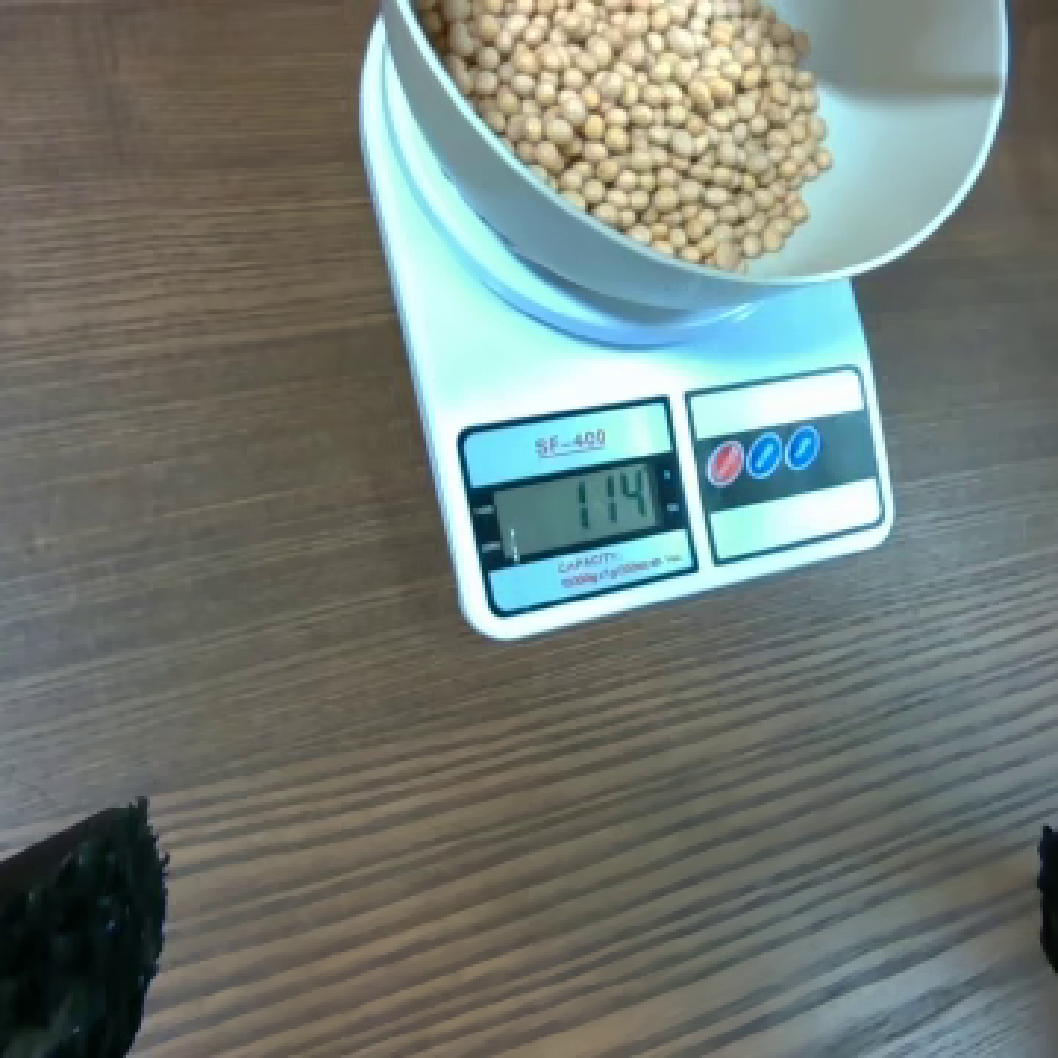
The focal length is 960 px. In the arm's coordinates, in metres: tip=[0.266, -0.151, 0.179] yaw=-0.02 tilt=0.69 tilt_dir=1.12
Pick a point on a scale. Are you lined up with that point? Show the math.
Scale: at (659, 436)
Spot straight below the gripper: (400, 749)
Gap right in the picture ≈ 0.071 m
Gap up in the picture ≈ 0.094 m
Picture right, in the arm's axes = (cos(yaw), sin(yaw)) = (cos(-0.02), sin(-0.02)) = (1.000, -0.020)
Picture up, in the arm's axes = (-sin(yaw), cos(yaw)) = (0.020, 1.000)
Move = gap right * picture right + gap up * picture up = 0.071 * (1.000, -0.020) + 0.094 * (0.020, 1.000) = (0.073, 0.093) m
New position = tip + move = (0.266, -0.151) + (0.073, 0.093) = (0.339, -0.058) m
Length of the move = sqrt(0.073^2 + 0.093^2) = 0.118 m
Lined up (within 0.02 m)? 0.118 >= 0.02, so no
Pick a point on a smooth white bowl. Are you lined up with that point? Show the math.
Smooth white bowl: at (906, 63)
Spot straight below the gripper: (400, 749)
Gap right in the picture ≈ 0.127 m
Gap up in the picture ≈ 0.200 m
Picture right, in the arm's axes = (cos(yaw), sin(yaw)) = (cos(-0.02), sin(-0.02)) = (1.000, -0.020)
Picture up, in the arm's axes = (-sin(yaw), cos(yaw)) = (0.020, 1.000)
Move = gap right * picture right + gap up * picture up = 0.127 * (1.000, -0.020) + 0.200 * (0.020, 1.000) = (0.131, 0.197) m
New position = tip + move = (0.266, -0.151) + (0.131, 0.197) = (0.397, 0.046) m
Length of the move = sqrt(0.131^2 + 0.197^2) = 0.237 m
Lined up (within 0.02 m)? 0.237 >= 0.02, so no
